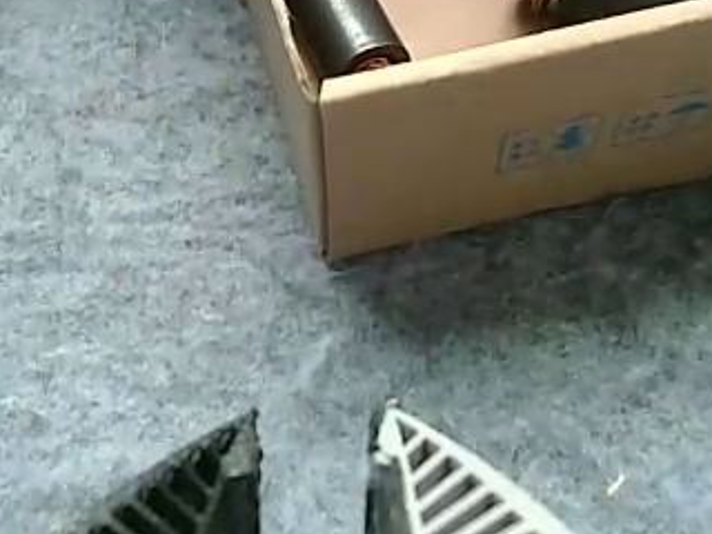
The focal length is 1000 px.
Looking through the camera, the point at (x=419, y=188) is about 7.3 inches away.
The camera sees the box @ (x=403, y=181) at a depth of 7.1 inches.
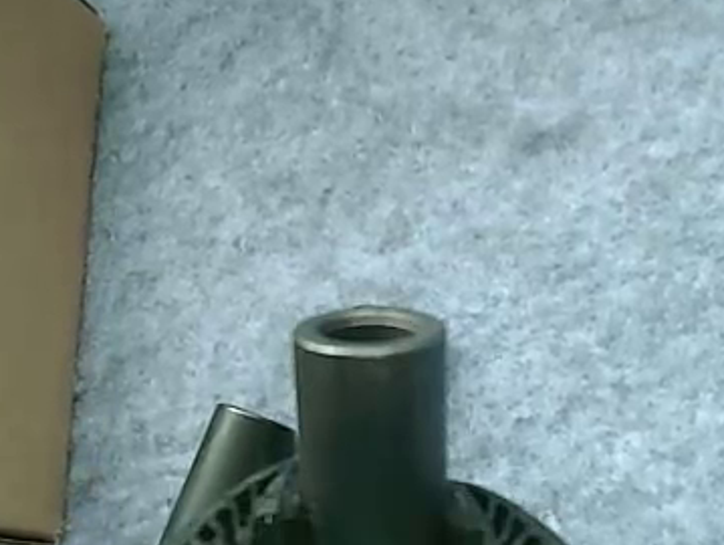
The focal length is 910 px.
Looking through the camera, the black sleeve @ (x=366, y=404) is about 4.2 inches away.
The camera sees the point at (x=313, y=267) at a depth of 8.4 inches.
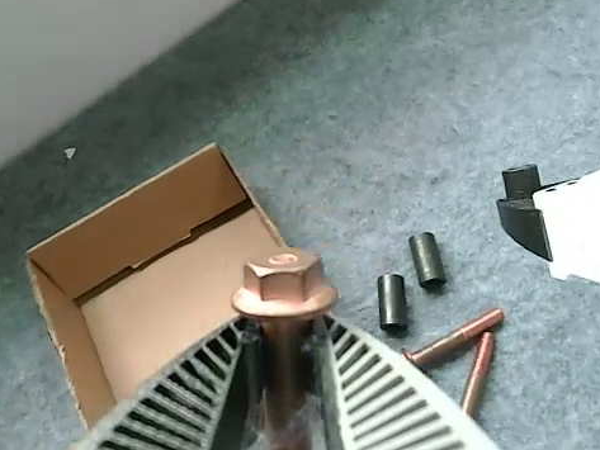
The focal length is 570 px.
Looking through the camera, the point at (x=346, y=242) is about 15.9 inches away.
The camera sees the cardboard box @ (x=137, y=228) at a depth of 15.9 inches.
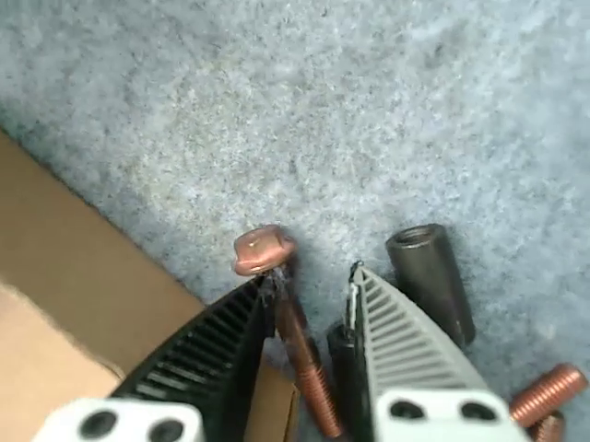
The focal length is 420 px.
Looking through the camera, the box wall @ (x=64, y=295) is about 4.0 inches away.
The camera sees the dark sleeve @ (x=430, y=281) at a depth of 4.6 inches.
